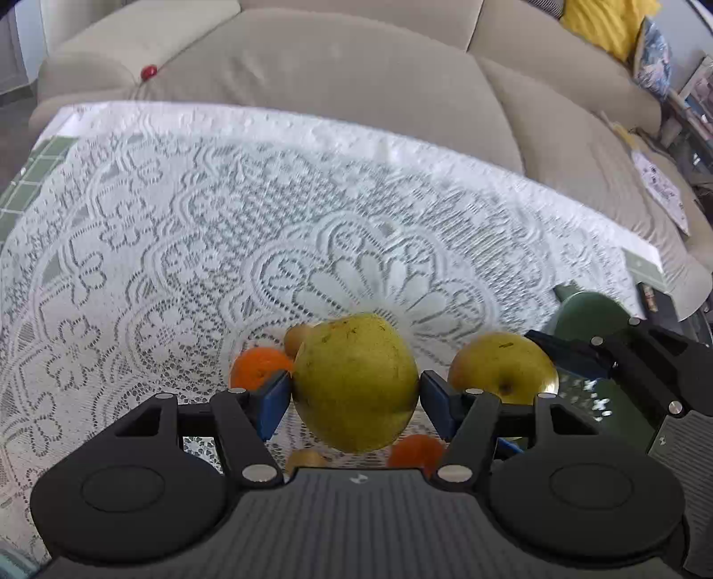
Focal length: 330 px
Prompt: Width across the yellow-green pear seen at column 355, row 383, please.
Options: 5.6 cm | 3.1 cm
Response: 5.6 cm

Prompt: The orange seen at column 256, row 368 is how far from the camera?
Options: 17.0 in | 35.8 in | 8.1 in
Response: 8.1 in

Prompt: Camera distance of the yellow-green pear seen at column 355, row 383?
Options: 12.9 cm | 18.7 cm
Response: 12.9 cm

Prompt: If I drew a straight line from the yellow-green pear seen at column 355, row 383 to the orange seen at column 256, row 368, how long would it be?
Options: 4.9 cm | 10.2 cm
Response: 10.2 cm

